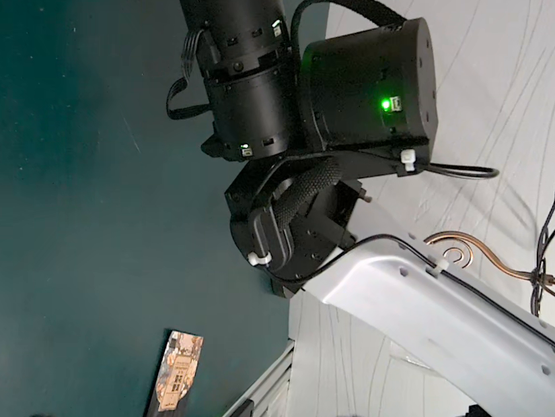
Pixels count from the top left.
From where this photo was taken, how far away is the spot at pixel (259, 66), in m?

0.245

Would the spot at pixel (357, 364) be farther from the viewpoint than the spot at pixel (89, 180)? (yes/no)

Yes.

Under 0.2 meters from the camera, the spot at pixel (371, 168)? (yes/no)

No.

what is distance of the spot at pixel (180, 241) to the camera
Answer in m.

0.415

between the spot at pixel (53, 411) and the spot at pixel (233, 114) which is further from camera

spot at pixel (53, 411)

